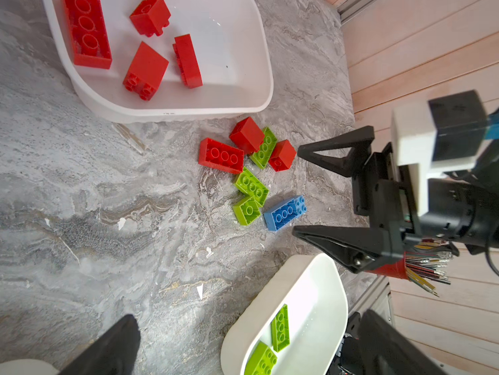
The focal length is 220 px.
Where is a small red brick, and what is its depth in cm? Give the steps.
Location: (282, 155)
Opposite edges: (276, 171), (289, 142)
Apparent size = √((289 − 276)² + (171 − 142)²) = 32 px
Actual size ≈ 5.3 cm
Depth = focal length × actual size ÷ apparent size = 220 × 5.3 ÷ 32 = 36.4 cm
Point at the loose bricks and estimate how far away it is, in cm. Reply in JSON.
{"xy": [251, 186], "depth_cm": 36.6}
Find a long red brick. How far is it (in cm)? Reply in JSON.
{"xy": [220, 156], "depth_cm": 31.4}
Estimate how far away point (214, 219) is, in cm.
32.7
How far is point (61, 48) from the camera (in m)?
0.17
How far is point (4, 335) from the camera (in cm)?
19.1
